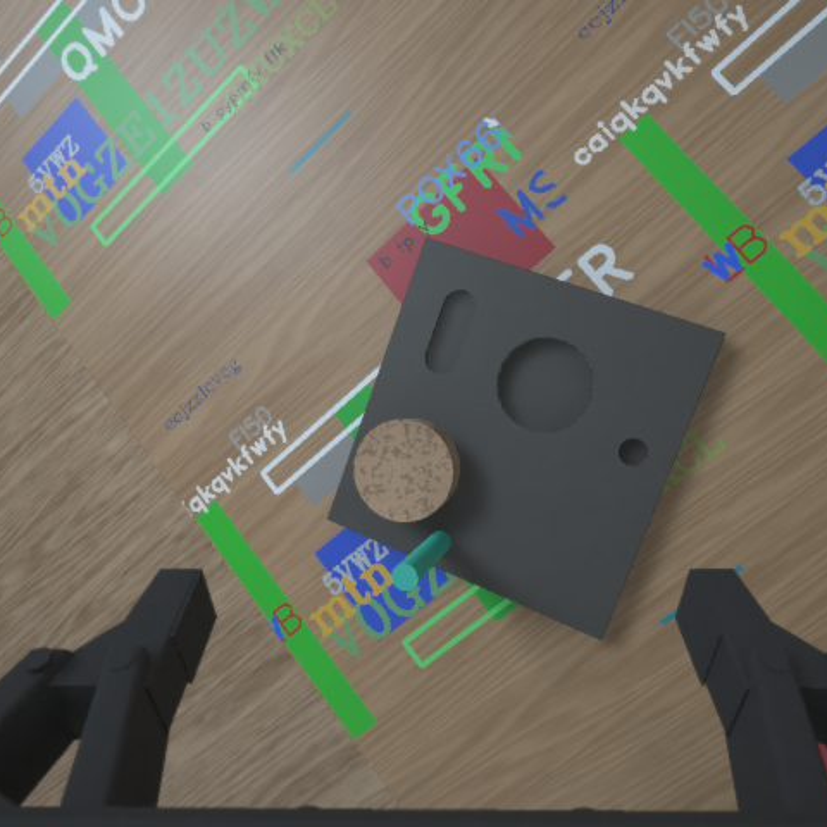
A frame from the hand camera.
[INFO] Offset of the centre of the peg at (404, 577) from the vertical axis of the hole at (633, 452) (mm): 98 mm
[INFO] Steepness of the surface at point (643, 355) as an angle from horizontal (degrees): 0°
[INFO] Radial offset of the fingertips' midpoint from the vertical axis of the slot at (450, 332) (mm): 82 mm
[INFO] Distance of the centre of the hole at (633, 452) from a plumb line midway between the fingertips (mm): 56 mm
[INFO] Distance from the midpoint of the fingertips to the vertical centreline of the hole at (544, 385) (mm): 52 mm
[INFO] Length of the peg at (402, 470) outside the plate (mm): 17 mm
